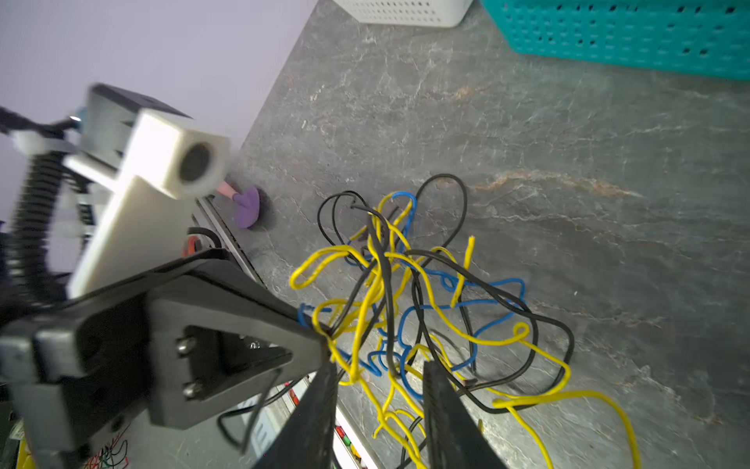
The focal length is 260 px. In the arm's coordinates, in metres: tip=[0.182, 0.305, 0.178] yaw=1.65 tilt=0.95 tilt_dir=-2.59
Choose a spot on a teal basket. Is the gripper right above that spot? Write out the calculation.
Teal basket: at (678, 36)
Spot straight below the gripper: (477, 345)
Offset right in the image ≈ 0.154 m
Offset up in the image ≈ 0.174 m
Image right, in the arm's axes = (cos(yaw), sin(yaw)) = (cos(1.65), sin(1.65)) = (-0.079, 0.997)
Image up, in the arm's axes = (-sin(yaw), cos(yaw)) = (-0.997, -0.079)
Move = offset right × image right + offset up × image up = 0.154 × (-0.079, 0.997) + 0.174 × (-0.997, -0.079) = (-0.186, 0.140) m
New position = tip + move = (0.182, 0.305) + (-0.186, 0.140) = (-0.004, 0.445) m
Distance to move = √((-0.186)² + 0.140²) = 0.233 m
Lined up (within 0.02 m)? 0.233 ≥ 0.02, so no
